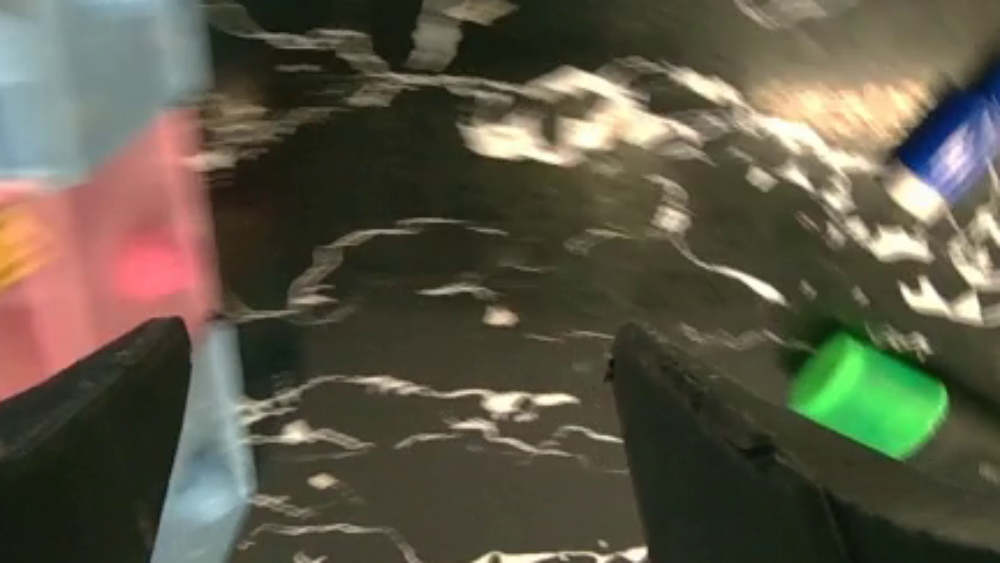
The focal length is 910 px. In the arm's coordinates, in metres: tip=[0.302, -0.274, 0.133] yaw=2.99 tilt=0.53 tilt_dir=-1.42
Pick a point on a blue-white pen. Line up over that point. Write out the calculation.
Blue-white pen: at (952, 149)
Spot straight below the gripper: (474, 159)
Error right in the image ≈ 0.119 m
Error up in the image ≈ 0.013 m
Image right, in the arm's axes = (cos(yaw), sin(yaw)) = (cos(2.99), sin(2.99)) = (-0.989, 0.151)
Image up, in the arm's axes = (-sin(yaw), cos(yaw)) = (-0.151, -0.989)
Move = error right × image right + error up × image up = 0.119 × (-0.989, 0.151) + 0.013 × (-0.151, -0.989) = (-0.120, 0.005) m
New position = tip + move = (0.302, -0.274) + (-0.120, 0.005) = (0.182, -0.269) m
Distance to move = √((-0.120)² + 0.005²) = 0.120 m
Lined up already (within 0.02 m)? 0.120 ≥ 0.02, so no
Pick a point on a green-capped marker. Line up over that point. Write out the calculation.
Green-capped marker: at (855, 388)
Spot straight below the gripper: (474, 159)
Error right in the image ≈ 0.107 m
Error up in the image ≈ -0.054 m
Image right, in the arm's axes = (cos(yaw), sin(yaw)) = (cos(2.99), sin(2.99)) = (-0.989, 0.151)
Image up, in the arm's axes = (-sin(yaw), cos(yaw)) = (-0.151, -0.989)
Move = error right × image right + error up × image up = 0.107 × (-0.989, 0.151) + (-0.054) × (-0.151, -0.989) = (-0.098, 0.070) m
New position = tip + move = (0.302, -0.274) + (-0.098, 0.070) = (0.204, -0.204) m
Distance to move = √((-0.098)² + 0.070²) = 0.120 m
Lined up already (within 0.02 m)? 0.120 ≥ 0.02, so no
